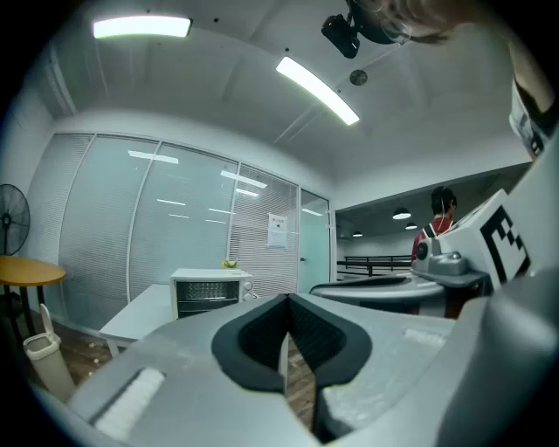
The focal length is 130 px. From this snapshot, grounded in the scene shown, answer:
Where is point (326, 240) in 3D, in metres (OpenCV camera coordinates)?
(0.881, 0.294, 2.603)

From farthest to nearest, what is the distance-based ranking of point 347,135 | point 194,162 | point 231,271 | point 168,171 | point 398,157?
point 347,135
point 398,157
point 194,162
point 168,171
point 231,271

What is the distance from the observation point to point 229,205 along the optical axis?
61.96 inches

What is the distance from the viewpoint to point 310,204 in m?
2.496

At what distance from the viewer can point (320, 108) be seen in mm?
1678

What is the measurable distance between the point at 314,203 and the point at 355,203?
838 mm

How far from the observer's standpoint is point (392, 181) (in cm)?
186.1

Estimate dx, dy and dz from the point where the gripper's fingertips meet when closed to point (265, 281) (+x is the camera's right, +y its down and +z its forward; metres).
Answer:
(-0.247, 0.694, 1.578)

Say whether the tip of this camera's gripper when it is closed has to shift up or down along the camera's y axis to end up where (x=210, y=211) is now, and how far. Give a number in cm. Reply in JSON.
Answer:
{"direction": "up", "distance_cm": 22.4}

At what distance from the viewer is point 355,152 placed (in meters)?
2.502

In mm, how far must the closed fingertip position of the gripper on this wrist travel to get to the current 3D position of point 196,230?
1548

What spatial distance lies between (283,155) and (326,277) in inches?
97.03

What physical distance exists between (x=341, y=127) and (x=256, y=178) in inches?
79.18

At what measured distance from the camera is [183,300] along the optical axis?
1.950ft

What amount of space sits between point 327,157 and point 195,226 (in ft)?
10.597

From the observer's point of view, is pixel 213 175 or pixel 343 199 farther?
pixel 343 199

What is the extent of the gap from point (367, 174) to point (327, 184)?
0.885 meters

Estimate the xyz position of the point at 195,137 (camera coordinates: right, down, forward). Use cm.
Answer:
(-120.2, -121.9, 141.2)

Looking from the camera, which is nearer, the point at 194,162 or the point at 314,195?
the point at 194,162

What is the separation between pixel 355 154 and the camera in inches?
98.60

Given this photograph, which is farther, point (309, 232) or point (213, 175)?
point (309, 232)

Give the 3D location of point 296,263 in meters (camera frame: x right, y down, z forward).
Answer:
(0.215, 0.589, 2.037)

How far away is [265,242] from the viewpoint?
178.7 cm

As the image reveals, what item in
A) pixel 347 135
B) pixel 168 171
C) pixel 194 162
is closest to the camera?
pixel 168 171

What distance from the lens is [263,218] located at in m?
1.820

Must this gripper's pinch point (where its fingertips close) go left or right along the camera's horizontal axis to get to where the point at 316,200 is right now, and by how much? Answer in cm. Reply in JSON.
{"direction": "right", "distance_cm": 68.0}

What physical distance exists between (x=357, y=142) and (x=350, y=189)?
110.3 cm
